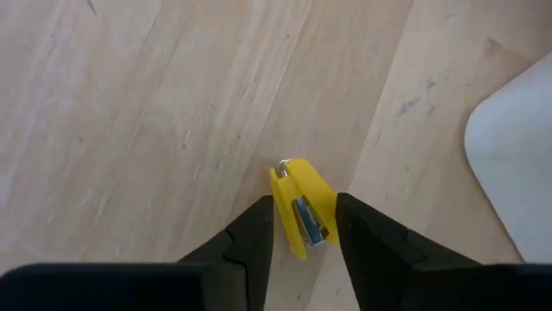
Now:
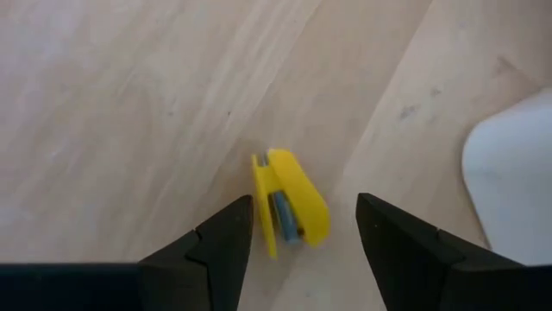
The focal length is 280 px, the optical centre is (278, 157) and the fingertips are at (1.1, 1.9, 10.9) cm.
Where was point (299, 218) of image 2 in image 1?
[321, 220]
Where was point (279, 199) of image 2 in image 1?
[301, 204]
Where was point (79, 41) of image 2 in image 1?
[89, 90]
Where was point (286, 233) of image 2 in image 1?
[311, 237]
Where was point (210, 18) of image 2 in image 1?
[208, 46]
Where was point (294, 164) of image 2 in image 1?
[311, 170]
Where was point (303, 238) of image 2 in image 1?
[327, 238]
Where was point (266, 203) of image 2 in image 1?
[290, 210]
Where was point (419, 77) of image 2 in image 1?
[413, 71]
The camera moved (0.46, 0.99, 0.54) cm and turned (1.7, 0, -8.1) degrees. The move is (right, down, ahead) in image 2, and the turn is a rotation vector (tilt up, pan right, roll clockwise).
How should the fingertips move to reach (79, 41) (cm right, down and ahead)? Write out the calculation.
Same point in image 1: (89, 90)
Lens distortion: small
Without the rotation = (89, 90) rotated by (-1.7, 0, 8.1) degrees = (101, 73)
Parallax in y = 73 - 41 = 32 px
Pixels from centre = 73 - 157 = -84 px
Depth = (focal length * move down - pixels from centre * move ahead) / parallax = (280 * 0.99 - (-84) * 0.54) / 32 = (277.2 - (-45.36)) / 32 = 322.56 / 32 = 10.1 cm
Right of the camera ≈ -7.3 cm
Down from the camera ≈ -4.3 cm
From the fingertips = (right, down, depth) - fingertips = (-7.3, -4.3, 10.1) - (1.1, 1.9, 10.9) = (-8.4, -6.2, -0.8) cm
If I closed now, would that point be between the fingertips? no
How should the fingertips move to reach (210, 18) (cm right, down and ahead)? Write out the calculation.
Same point in image 1: (208, 46)
Lens distortion: small
Without the rotation = (208, 46) rotated by (-1.7, 0, 8.1) degrees = (224, 47)
Parallax in y = 47 - 18 = 29 px
Pixels from centre = 47 - 157 = -110 px
Depth = (focal length * move down - pixels from centre * move ahead) / parallax = (280 * 0.99 - (-110) * 0.54) / 29 = (277.2 - (-59.4)) / 29 = 336.6 / 29 = 11.6 cm
Right of the camera = (x - centre x) * depth / focal length = (210 - 278) * 11.6 / 280 = -2.8 cm
Down from the camera = (y - centre y) * depth / focal length = (18 - 157) * 11.6 / 280 = -5.8 cm
From the fingertips = (right, down, depth) - fingertips = (-2.8, -5.8, 11.6) - (1.1, 1.9, 10.9) = (-3.9, -7.7, 0.7) cm
If I closed now, would that point be between the fingertips? no
